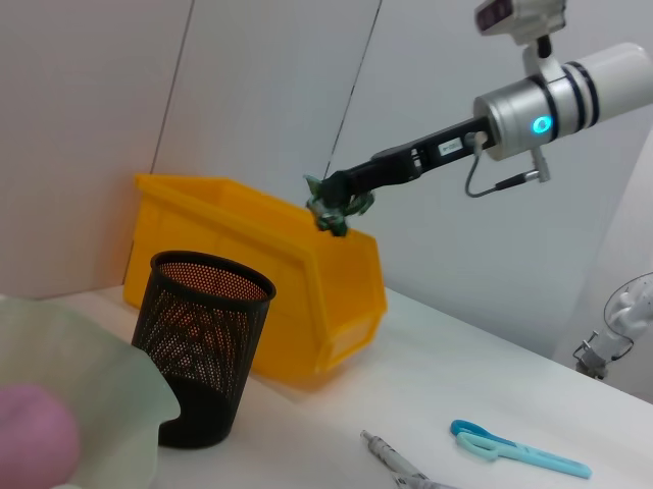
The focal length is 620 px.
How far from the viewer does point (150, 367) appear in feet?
1.18

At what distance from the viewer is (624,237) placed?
239.5cm

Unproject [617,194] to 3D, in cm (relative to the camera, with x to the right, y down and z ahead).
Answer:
(38.5, -6.9, 81.3)

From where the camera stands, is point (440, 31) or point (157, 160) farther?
point (440, 31)

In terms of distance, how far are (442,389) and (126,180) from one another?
356mm

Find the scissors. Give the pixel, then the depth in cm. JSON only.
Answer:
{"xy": [516, 449], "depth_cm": 51.6}

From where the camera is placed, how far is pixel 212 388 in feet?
1.27

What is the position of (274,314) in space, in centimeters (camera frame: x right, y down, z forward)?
(-3.6, 5.4, 49.5)

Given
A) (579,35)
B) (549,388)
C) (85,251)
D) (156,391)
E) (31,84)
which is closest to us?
(156,391)

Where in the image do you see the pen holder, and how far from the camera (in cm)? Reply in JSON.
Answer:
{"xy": [202, 345], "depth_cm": 37.8}

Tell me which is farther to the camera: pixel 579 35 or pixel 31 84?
pixel 579 35

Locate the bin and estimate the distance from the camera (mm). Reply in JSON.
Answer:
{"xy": [306, 306], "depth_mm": 477}

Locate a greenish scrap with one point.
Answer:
[330, 213]

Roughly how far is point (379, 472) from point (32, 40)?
1.244 feet

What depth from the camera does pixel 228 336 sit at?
0.38m

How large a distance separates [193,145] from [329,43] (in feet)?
0.90

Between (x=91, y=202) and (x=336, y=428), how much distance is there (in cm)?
27.4

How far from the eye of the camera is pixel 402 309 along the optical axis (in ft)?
2.70

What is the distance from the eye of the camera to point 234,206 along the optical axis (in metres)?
0.64

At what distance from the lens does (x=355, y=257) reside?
0.59 m

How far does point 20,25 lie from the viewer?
0.41 meters
